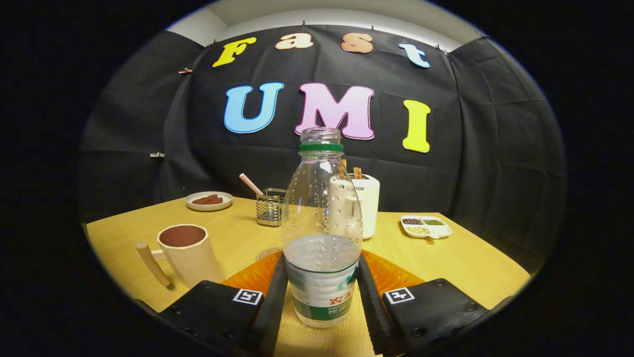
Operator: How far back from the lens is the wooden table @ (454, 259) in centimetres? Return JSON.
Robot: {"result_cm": 23.6}
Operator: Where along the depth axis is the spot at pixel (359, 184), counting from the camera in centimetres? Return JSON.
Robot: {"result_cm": 34.8}
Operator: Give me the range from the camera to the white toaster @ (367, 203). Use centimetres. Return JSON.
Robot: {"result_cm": 34.8}
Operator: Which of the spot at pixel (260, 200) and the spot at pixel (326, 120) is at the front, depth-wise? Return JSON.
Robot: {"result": "spot at pixel (260, 200)"}
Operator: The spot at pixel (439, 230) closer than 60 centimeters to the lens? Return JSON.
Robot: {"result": true}
